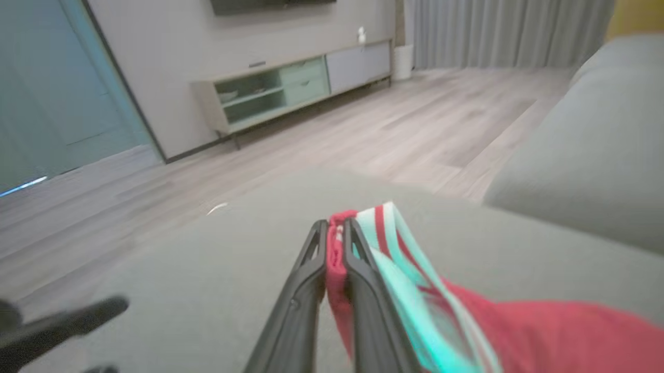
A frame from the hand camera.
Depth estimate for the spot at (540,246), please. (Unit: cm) approximately 27.4 cm
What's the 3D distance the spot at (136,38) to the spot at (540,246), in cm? approximately 225.7 cm
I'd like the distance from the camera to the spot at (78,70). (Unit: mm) approximately 2053 mm
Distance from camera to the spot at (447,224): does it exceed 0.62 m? no
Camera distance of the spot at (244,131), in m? approximately 2.298 m
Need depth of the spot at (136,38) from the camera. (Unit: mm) approximately 1562 mm
